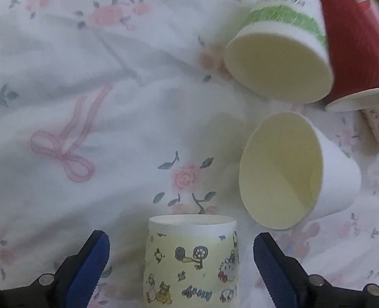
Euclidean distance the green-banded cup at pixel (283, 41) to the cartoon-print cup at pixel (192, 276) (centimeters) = 13.1
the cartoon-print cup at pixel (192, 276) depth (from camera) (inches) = 3.8
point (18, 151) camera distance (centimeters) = 11.5
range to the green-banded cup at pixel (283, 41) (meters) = 0.102
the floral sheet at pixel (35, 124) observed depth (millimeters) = 119
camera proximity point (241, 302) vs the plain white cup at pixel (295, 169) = plain white cup at pixel (295, 169)
